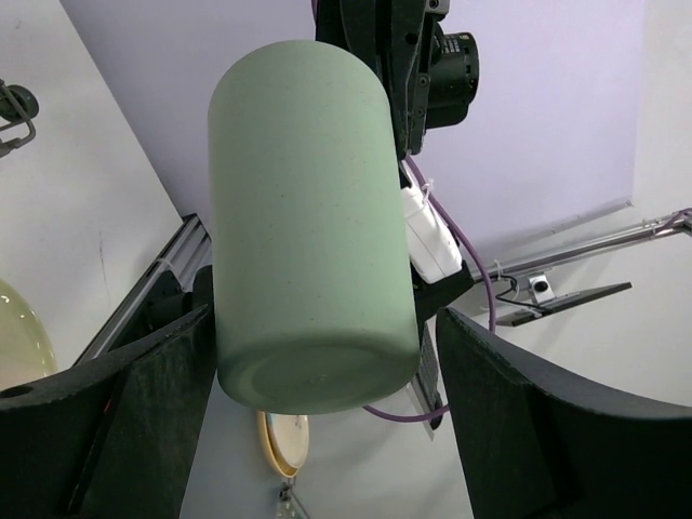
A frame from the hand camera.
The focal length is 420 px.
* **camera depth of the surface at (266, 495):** 77.7 cm
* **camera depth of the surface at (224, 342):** 11.8 cm
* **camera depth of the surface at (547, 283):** 82.4 cm
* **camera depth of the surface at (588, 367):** 111.2 cm
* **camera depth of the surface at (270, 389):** 12.9 cm
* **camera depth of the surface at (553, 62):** 69.4 cm
